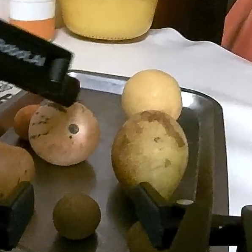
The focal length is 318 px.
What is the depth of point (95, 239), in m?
0.17
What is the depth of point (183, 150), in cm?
19.3
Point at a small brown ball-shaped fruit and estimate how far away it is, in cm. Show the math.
Position in the image: (76, 215)
Edges: (52, 216), (100, 216)
Size in the image = 100 - 52 = 48 px
True size ≈ 2.7 cm
Depth = focal length × true size / size in the image = 318 × 2.7 / 48 = 17.9 cm
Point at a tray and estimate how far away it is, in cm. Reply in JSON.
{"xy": [214, 125], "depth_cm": 27.7}
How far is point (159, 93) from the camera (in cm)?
26.4
